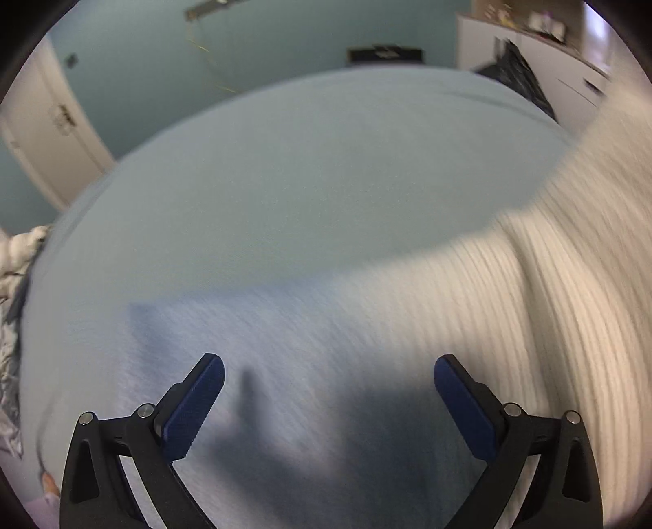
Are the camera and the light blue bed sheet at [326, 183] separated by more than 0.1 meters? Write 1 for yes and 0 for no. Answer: 1
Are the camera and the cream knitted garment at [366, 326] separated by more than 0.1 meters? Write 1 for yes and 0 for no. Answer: 1
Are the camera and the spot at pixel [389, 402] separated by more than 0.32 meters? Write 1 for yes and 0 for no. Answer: 0
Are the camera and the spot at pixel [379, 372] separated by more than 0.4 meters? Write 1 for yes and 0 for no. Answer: 0
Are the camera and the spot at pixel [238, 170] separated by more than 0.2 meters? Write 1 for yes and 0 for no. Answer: 1
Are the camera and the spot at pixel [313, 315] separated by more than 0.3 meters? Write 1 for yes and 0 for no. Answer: 0
